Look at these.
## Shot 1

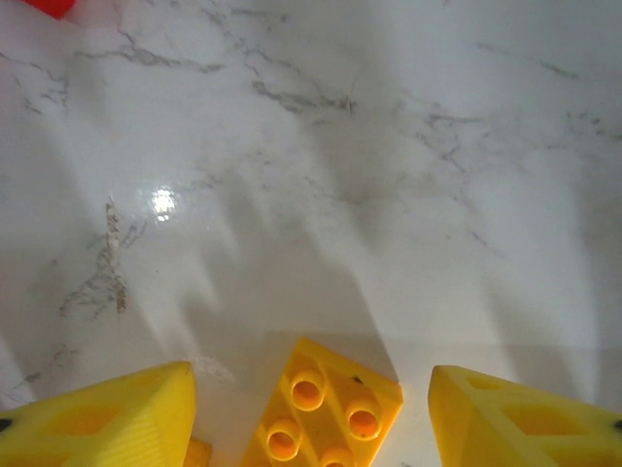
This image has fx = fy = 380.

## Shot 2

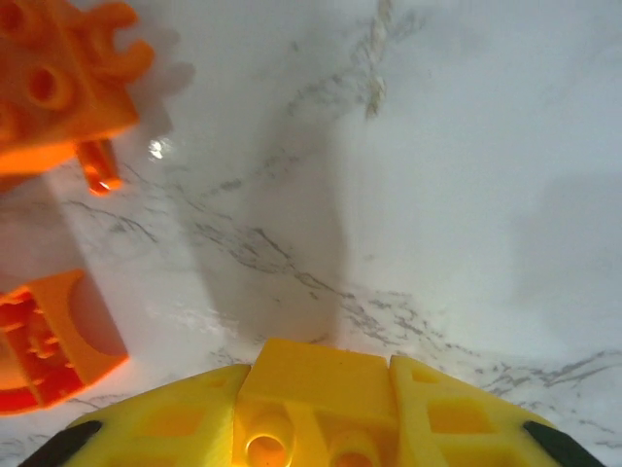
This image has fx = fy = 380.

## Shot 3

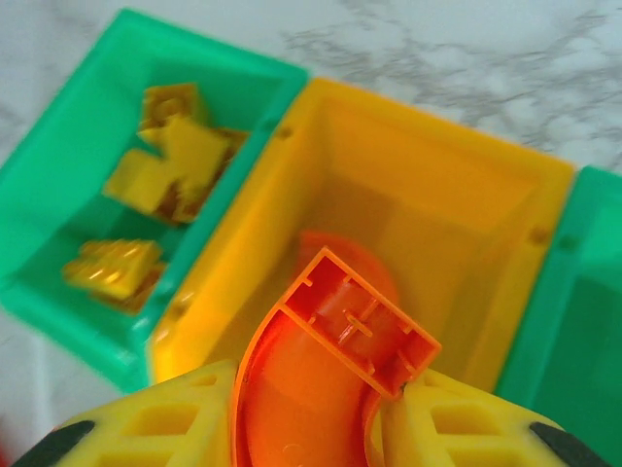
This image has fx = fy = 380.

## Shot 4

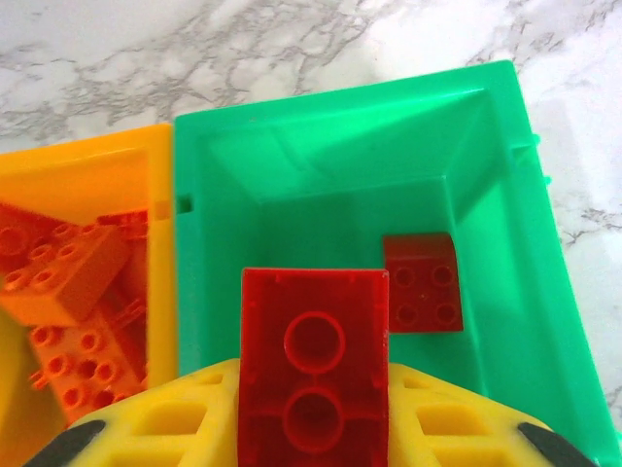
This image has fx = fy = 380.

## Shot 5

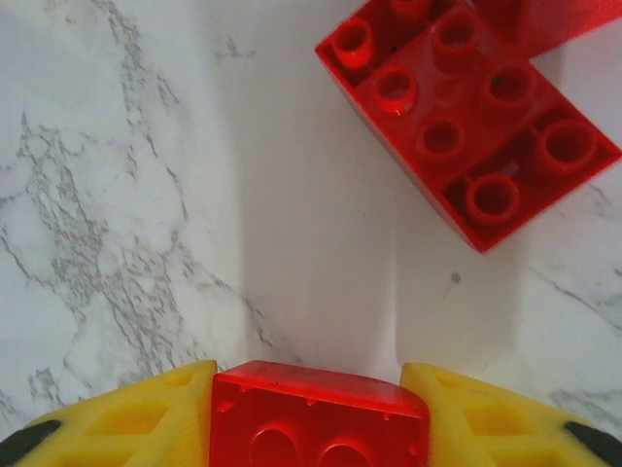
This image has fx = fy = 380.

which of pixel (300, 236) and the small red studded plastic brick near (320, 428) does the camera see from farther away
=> Pixel (300, 236)
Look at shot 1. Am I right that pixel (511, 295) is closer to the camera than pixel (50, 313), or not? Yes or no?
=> Yes
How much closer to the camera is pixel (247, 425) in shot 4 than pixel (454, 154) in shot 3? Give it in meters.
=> 0.099 metres
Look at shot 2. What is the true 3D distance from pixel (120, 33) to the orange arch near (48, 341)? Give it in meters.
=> 0.086 metres
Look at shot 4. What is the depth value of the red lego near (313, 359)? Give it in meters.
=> 0.070 metres
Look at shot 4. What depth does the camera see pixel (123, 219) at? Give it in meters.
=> 0.199 metres
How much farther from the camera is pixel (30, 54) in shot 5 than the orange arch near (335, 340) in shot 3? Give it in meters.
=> 0.080 metres
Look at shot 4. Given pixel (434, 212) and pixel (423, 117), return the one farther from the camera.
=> Pixel (434, 212)
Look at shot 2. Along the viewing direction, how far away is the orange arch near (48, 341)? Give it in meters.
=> 0.100 metres
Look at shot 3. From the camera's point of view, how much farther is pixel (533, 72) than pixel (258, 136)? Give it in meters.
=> 0.077 metres
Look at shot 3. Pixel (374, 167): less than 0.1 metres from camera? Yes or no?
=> No
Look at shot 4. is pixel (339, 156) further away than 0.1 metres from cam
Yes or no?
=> Yes
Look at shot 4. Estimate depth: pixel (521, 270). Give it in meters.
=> 0.119 metres
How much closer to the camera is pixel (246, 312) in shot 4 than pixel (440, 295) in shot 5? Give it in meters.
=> 0.025 metres
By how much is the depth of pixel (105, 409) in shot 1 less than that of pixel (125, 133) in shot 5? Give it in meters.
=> 0.065 metres
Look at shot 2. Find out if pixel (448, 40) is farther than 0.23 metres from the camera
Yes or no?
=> No
